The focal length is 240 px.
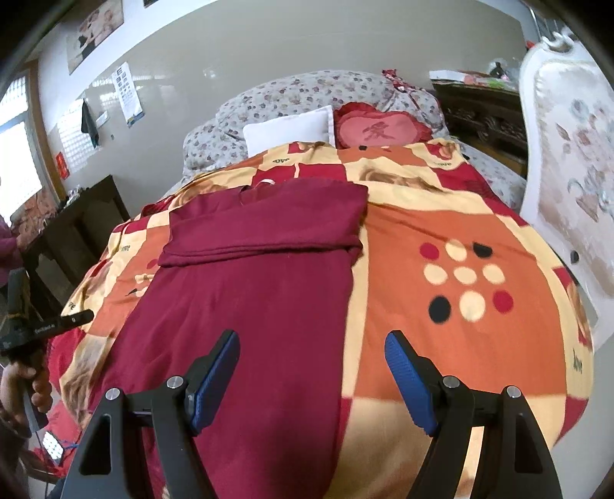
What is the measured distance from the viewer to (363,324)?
0.25 metres

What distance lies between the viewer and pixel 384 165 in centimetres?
53.0

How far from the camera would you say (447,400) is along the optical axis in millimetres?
60

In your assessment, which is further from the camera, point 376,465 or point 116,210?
point 116,210

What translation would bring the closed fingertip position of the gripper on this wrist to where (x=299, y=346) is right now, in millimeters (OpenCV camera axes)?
(-10, 36, 95)

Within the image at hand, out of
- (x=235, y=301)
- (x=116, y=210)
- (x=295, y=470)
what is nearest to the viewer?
(x=295, y=470)

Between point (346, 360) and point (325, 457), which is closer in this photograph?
point (325, 457)

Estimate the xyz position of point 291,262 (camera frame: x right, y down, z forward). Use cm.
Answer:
(-2.4, -1.4, 32.3)

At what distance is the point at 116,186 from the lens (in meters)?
1.38

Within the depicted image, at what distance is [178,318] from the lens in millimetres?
286

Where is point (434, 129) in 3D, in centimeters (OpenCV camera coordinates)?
(60.7, -68.9, 86.7)

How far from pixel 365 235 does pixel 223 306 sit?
0.23 meters

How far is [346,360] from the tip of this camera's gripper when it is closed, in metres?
0.11

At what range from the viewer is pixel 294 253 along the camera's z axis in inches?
13.18

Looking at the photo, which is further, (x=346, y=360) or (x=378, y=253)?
(x=378, y=253)

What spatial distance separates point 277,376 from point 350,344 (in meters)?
0.08

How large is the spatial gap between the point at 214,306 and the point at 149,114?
1.64m

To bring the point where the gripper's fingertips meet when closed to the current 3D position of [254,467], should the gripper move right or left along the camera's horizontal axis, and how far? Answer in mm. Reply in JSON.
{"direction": "left", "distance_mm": 44}

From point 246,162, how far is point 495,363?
76.8 cm

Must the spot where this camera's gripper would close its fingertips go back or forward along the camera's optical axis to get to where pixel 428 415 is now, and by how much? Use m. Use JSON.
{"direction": "back", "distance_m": 0.070}

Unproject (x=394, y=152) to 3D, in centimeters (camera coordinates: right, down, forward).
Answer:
(25.1, -35.1, 60.0)

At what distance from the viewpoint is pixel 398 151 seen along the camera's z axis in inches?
24.03

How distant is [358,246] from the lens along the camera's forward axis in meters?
0.32

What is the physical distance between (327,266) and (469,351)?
200 millimetres

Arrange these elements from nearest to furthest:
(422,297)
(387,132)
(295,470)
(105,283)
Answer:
(295,470), (422,297), (105,283), (387,132)

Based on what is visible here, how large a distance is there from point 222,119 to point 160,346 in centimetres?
112.2

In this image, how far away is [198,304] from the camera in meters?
0.30
